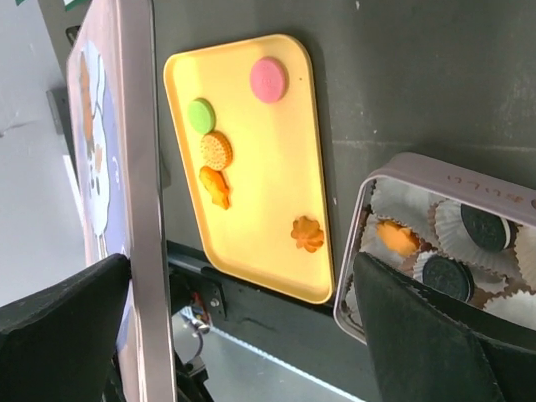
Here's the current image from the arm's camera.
- If the orange flower cookie seen at 307,233 is struck on the side facing toward the orange round cookie seen at 216,150, which way does it get knocked from the camera's view, right or left?
- Right.
- Would it be a mistake to describe the orange flower cookie seen at 307,233 as being to the right of the orange round cookie seen at 216,150 in this photo?
- No.
- Answer false or true: the yellow plastic tray seen at 274,178 would be the longer one if set beside the orange round cookie seen at 216,150.
- True.
- Picture a shutter sliding up over the image from the bottom. Which gets covered first: the pink cookie seen at 267,72 or the orange round cookie seen at 216,150?
- The orange round cookie.
- If the orange round cookie seen at 216,150 and the yellow plastic tray seen at 274,178 were each laid flat in a case, which would need the shorter case, the yellow plastic tray seen at 274,178 or the orange round cookie seen at 216,150?
- The orange round cookie.
